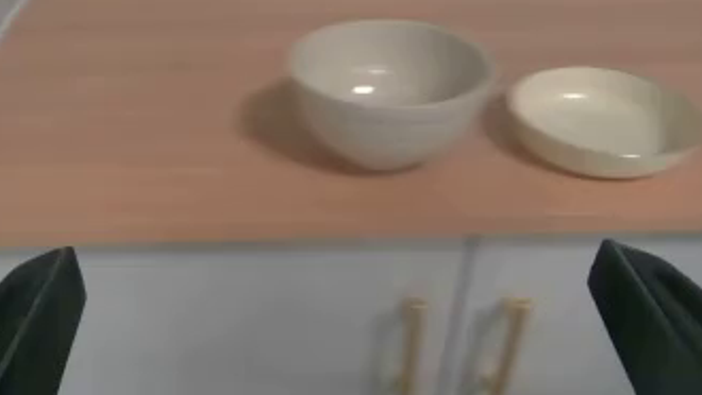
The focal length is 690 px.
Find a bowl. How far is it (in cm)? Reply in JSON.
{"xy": [392, 79], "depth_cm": 54.1}
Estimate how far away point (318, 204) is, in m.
0.471
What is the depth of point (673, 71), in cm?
61.2
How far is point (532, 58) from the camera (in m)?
0.632
